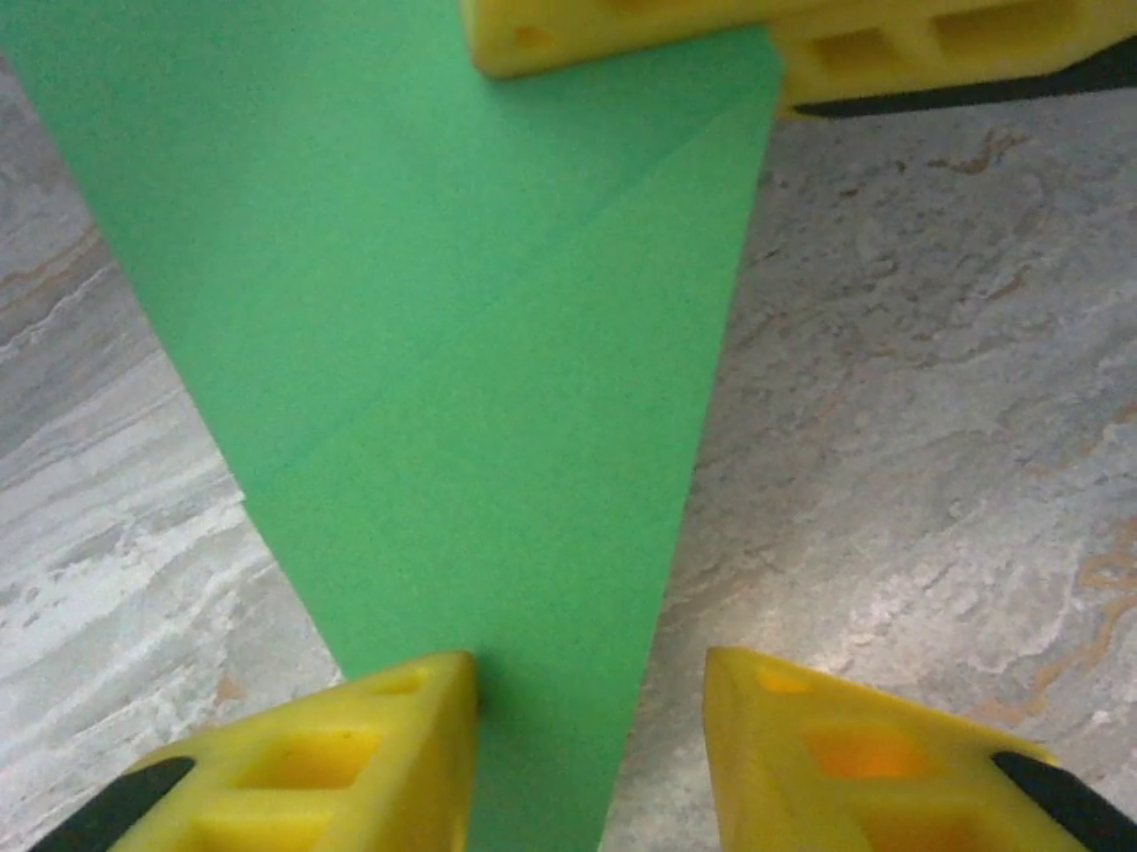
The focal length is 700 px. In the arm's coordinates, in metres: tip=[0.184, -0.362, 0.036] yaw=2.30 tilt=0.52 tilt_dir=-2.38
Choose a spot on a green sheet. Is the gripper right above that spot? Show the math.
Green sheet: at (432, 288)
Where the gripper would land: (587, 689)
Offset right in the picture ≈ -0.020 m
Offset up in the picture ≈ 0.053 m
Picture right, in the arm's axes = (cos(yaw), sin(yaw)) = (cos(2.30), sin(2.30)) = (-0.666, 0.746)
Picture up, in the arm's axes = (-sin(yaw), cos(yaw)) = (-0.746, -0.666)
Move = offset right × picture right + offset up × picture up = -0.020 × (-0.666, 0.746) + 0.053 × (-0.746, -0.666) = (-0.026, -0.050) m
New position = tip + move = (0.184, -0.362) + (-0.026, -0.050) = (0.158, -0.412) m
Distance to move = √((-0.026)² + (-0.050)²) = 0.056 m
Lined up (within 0.02 m)? 0.056 ≥ 0.02, so no
